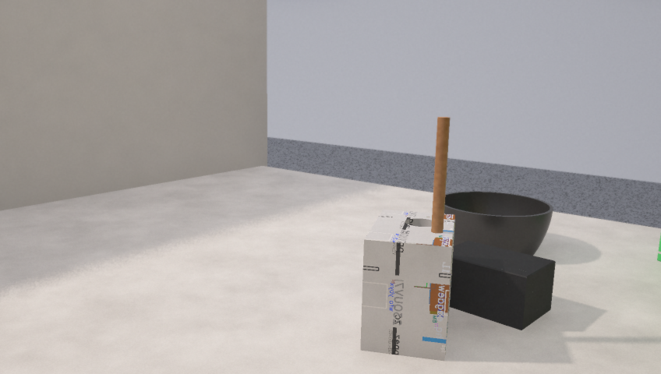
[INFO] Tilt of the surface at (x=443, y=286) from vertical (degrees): 0
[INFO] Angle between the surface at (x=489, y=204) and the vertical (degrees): 10
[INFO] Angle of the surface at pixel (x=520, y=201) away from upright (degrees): 5
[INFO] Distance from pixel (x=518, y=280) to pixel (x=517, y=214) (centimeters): 22
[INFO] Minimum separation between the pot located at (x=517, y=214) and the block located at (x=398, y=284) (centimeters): 11
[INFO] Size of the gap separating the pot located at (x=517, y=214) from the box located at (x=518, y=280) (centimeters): 6
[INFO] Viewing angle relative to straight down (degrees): 78
